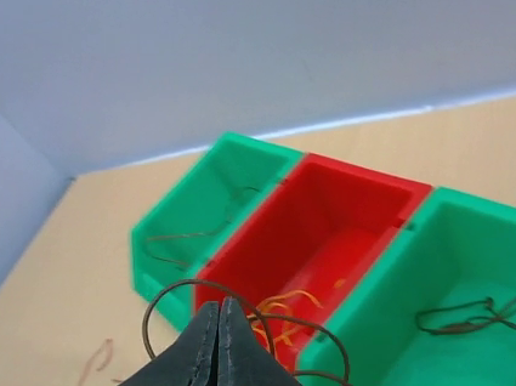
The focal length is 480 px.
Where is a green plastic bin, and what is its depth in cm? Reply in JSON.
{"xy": [230, 181], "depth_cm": 49.1}
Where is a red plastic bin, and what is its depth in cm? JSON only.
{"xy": [313, 238], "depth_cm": 41.5}
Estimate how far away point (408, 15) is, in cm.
41.9
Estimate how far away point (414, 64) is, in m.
0.455
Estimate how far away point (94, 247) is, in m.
0.640
